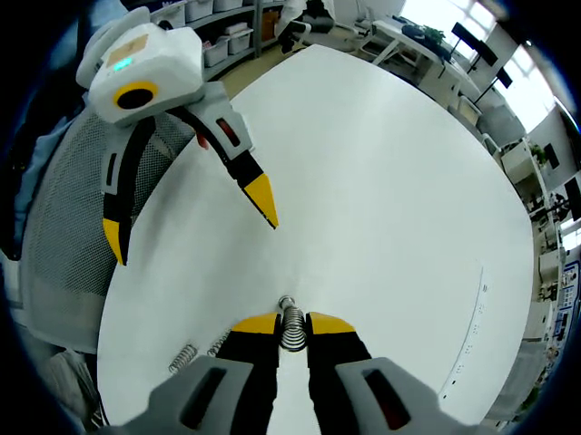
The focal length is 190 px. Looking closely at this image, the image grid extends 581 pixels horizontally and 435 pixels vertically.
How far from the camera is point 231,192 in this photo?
0.742 ft

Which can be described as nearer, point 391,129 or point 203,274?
point 203,274

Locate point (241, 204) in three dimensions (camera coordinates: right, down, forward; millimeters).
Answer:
(-62, -25, 223)

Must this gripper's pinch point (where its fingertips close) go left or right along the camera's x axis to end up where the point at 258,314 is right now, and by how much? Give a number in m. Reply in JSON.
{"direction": "left", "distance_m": 0.043}

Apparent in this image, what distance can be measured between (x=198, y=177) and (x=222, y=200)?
5.3cm

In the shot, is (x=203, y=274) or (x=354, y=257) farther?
(x=354, y=257)

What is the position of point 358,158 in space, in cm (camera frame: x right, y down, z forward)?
(9.4, -9.9, 26.0)

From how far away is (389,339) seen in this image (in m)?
0.194

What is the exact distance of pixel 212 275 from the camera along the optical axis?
197 millimetres

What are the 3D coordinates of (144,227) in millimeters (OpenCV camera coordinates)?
(-200, 4, 201)

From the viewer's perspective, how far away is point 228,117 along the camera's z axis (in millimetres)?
124

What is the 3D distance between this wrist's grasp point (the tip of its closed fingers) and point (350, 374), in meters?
0.080

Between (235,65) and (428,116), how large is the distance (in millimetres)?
1957

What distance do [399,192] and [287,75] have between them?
314mm

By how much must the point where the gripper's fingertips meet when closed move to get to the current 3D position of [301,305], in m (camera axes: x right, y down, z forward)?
(0.004, 0.028, 0.073)

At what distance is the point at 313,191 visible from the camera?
23.7cm

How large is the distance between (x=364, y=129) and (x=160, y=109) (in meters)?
0.296

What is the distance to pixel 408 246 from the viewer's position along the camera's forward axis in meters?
0.231

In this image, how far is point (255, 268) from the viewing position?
0.205m

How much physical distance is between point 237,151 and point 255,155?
116 millimetres

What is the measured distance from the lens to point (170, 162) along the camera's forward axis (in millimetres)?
261

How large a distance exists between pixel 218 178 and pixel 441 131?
1.623 ft

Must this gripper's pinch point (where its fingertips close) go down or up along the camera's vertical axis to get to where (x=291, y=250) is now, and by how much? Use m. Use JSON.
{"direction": "up", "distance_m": 0.033}

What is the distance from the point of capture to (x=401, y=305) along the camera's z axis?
20.8 cm

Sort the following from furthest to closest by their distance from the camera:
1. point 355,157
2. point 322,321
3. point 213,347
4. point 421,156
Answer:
point 421,156, point 355,157, point 213,347, point 322,321

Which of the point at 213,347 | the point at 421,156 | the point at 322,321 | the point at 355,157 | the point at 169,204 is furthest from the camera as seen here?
the point at 421,156

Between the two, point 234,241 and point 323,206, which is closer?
point 234,241
